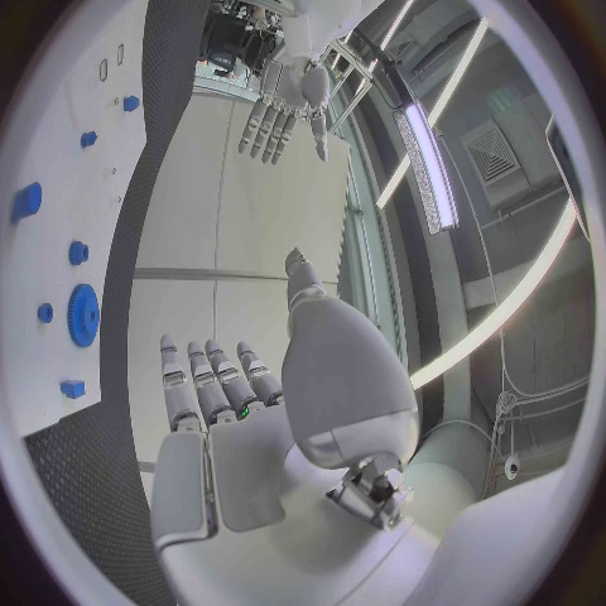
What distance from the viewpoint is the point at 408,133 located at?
410 mm

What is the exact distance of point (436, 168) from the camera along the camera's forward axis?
0.388m

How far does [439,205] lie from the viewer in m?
0.412

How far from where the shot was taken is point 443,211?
404 mm
